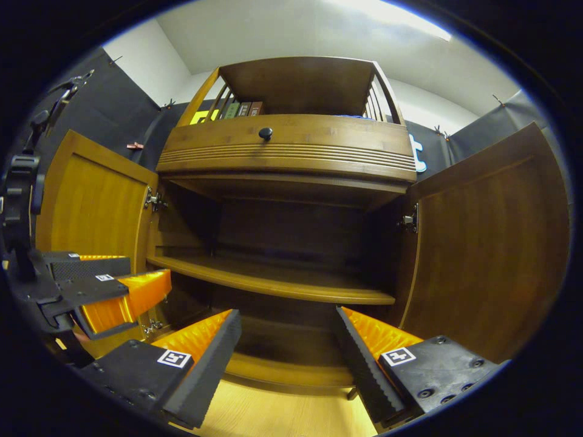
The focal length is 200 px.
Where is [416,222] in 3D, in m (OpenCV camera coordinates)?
(0.204, 0.006, 0.271)

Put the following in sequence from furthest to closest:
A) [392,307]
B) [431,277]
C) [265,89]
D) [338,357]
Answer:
1. [265,89]
2. [338,357]
3. [392,307]
4. [431,277]

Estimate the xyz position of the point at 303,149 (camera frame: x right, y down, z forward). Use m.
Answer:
(0.022, -0.144, 0.338)

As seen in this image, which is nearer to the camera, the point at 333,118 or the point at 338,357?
the point at 333,118

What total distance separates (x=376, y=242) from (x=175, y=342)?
0.528 meters

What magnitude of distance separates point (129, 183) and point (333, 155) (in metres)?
0.407

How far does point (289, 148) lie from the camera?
0.342 metres

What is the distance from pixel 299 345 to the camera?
0.529 metres

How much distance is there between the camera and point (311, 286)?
1.288ft

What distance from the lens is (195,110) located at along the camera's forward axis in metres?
0.477

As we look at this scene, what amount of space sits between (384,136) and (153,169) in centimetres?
109.8

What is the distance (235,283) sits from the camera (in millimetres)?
345

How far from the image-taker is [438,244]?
21.4cm

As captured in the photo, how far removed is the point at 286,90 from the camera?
0.658m

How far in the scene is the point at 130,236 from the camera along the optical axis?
12.26 inches

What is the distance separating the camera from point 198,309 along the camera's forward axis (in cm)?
60.5

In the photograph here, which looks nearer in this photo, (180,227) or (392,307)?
(392,307)

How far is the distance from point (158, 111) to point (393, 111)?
1411 mm

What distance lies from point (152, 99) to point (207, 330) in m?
1.646

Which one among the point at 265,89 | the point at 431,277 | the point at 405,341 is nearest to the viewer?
the point at 405,341

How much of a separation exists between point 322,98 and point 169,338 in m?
0.923

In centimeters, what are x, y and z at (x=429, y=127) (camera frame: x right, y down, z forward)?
(101.8, -76.9, 102.2)
